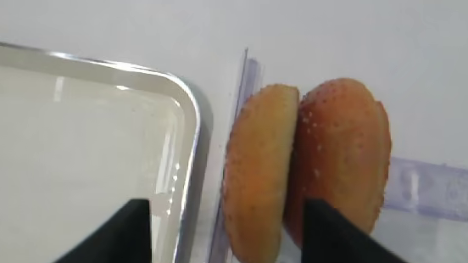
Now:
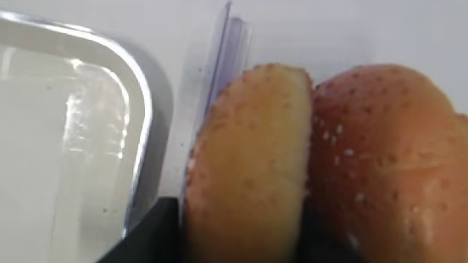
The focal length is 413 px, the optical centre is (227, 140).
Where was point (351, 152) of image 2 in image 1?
[315, 124]
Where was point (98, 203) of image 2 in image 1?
[167, 186]
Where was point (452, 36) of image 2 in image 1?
[403, 60]
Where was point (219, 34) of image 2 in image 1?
[241, 71]
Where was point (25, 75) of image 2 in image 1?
[119, 105]
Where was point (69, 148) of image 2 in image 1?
[147, 150]
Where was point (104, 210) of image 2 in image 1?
[171, 191]
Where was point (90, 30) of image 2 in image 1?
[158, 75]
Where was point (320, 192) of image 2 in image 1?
[300, 147]
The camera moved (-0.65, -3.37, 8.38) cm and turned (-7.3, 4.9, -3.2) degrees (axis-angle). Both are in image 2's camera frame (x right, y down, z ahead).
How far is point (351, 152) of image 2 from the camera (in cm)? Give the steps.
Same point in image 1: (315, 124)
Lens distortion: small
With the camera's turn undone = (315, 124) rotated by (7.3, -4.9, 3.2) degrees = (282, 75)
Parallax in y = 75 - 152 = -77 px
Pixels from centre = 75 - 140 = -65 px
Depth = (focal length · move down - pixels from centre · move ahead) / parallax = (413 · (-3.37) - (-65) · 8.38) / (-77) = (-1391.81 - (-544.7)) / (-77) = -847.11 / (-77) = 11.0 cm
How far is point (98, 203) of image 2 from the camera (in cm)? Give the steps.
Same point in image 1: (167, 186)
Lens distortion: small
With the camera's turn undone = (167, 186) rotated by (7.3, -4.9, 3.2) degrees = (130, 129)
Parallax in y = 129 - 203 = -74 px
Pixels from centre = 129 - 140 = -11 px
Depth = (focal length · move down - pixels from centre · move ahead) / parallax = (413 · (-3.37) - (-11) · 8.38) / (-74) = (-1391.81 - (-92.18)) / (-74) = -1299.63 / (-74) = 17.6 cm
